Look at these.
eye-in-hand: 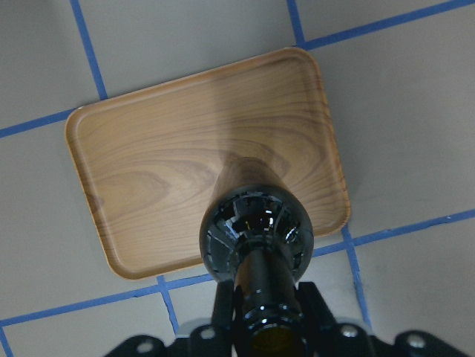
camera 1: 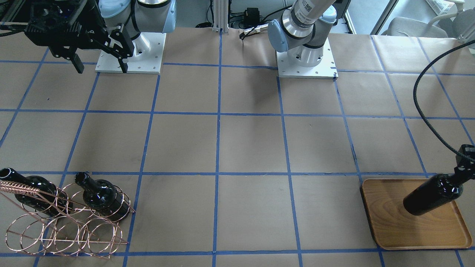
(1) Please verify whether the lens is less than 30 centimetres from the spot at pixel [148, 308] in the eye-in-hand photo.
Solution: nope
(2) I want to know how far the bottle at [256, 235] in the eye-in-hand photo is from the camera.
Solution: approx. 19.7 centimetres
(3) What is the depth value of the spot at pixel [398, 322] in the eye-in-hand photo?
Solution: approx. 42.8 centimetres
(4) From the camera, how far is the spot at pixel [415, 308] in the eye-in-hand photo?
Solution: approx. 42.5 centimetres
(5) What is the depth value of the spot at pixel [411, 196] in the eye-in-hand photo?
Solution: approx. 40.5 centimetres
